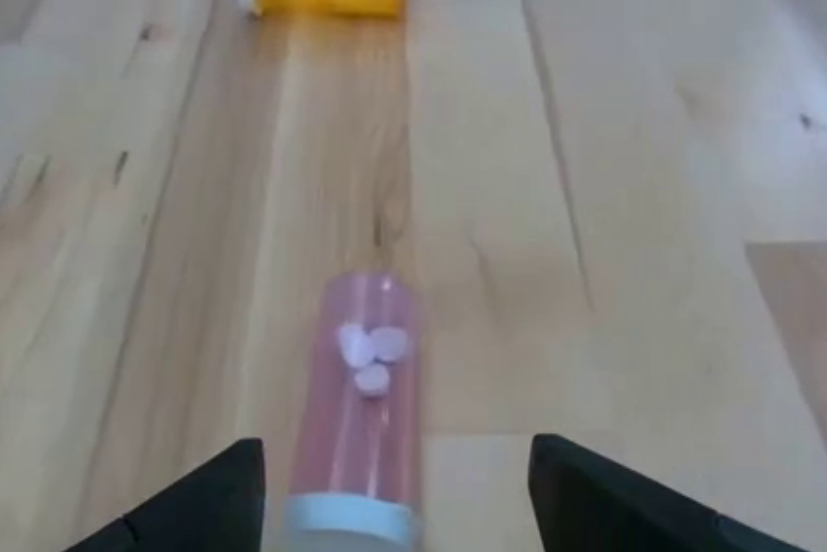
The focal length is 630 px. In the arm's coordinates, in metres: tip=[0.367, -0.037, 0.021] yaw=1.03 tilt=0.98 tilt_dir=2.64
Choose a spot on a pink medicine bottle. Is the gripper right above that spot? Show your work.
Pink medicine bottle: pixel (362, 416)
Spot straight below the gripper: (395, 515)
Offset right in the image: about -0.006 m
Offset up in the image: about 0.024 m
Image right, in the arm's axes = (cos(yaw), sin(yaw)) = (cos(1.03), sin(1.03)) = (0.515, 0.857)
Image up, in the arm's axes = (-sin(yaw), cos(yaw)) = (-0.857, 0.515)
Move = offset right * image right + offset up * image up = -0.006 * (0.515, 0.857) + 0.024 * (-0.857, 0.515) = (-0.024, 0.007) m
Target = tip + move = (0.367, -0.037) + (-0.024, 0.007) = (0.343, -0.030) m
Distance to move = sqrt((-0.024)^2 + 0.007^2) = 0.025 m
Lined up (within 0.02 m)? 0.025 >= 0.02, so no
